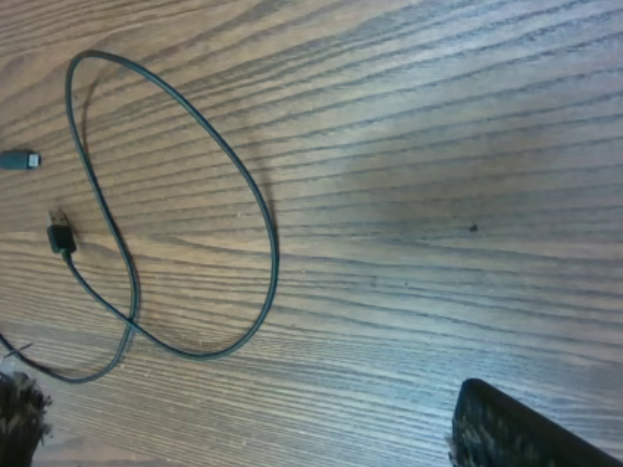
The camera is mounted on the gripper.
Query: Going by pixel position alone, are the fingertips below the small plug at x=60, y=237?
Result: Yep
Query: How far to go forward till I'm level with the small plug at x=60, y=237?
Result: Roughly 206 mm
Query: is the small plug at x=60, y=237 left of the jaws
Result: Yep
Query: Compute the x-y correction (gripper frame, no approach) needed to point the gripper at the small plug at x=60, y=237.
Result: Left by 127 mm and down by 64 mm
